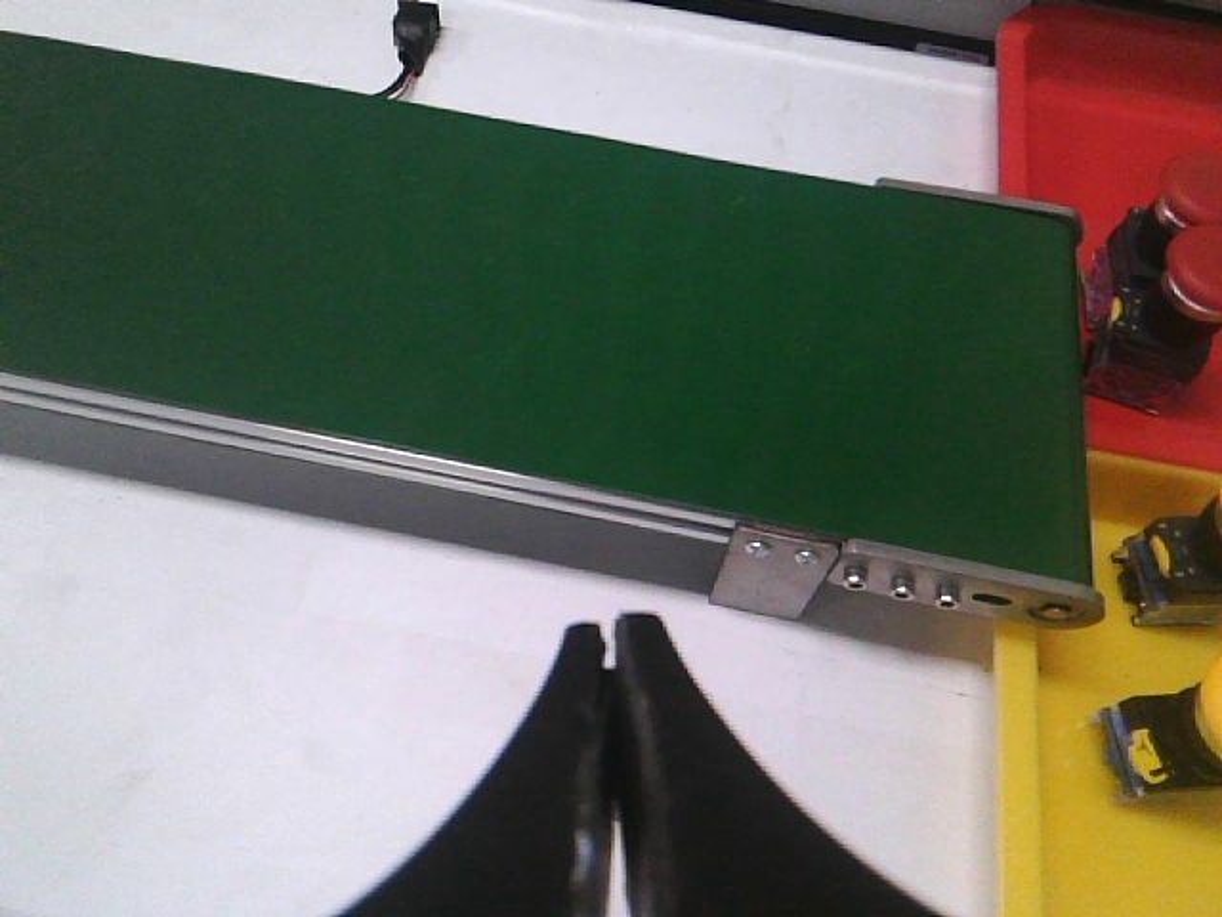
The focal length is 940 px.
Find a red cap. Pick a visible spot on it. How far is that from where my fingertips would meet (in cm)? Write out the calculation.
Where the fingertips would meet: pixel (628, 694), depth ≈ 11.7 cm
Red cap: pixel (1194, 253), depth ≈ 34.2 cm
Forward = object depth − fingertip depth = 34.2 − 11.7 = 22.5 cm
Right of the fingertips ≈ 20.9 cm
Down from the fingertips ≈ -9.8 cm
Total distance = √(forward² + right² + down²) = √(22.5² + 20.9² + (-9.8)²) = 32.2 cm
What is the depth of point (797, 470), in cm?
30.1
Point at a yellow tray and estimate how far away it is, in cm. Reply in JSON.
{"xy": [1083, 851], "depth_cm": 31.3}
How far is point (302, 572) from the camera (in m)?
0.351
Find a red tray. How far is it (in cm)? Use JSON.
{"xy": [1110, 94], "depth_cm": 48.5}
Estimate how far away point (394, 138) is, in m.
0.362
